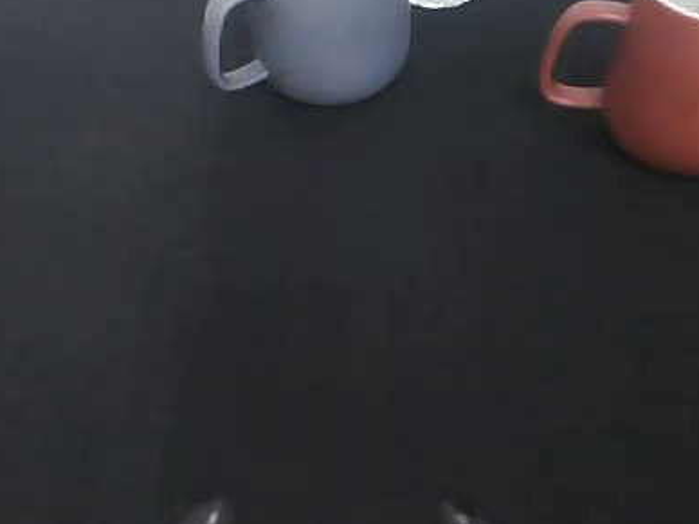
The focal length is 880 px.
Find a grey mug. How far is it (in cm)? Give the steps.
Position in the image: (330, 11)
Edge pixels: (206, 17), (409, 17)
Span in pixels = 409 - 206 = 203 px
Real span ~ 11.0 cm
Depth = focal length * real span / span in pixels = 880 * 11.0 / 203 = 47.7 cm
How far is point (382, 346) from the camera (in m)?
0.371
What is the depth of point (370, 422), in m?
0.345
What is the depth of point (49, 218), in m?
0.440
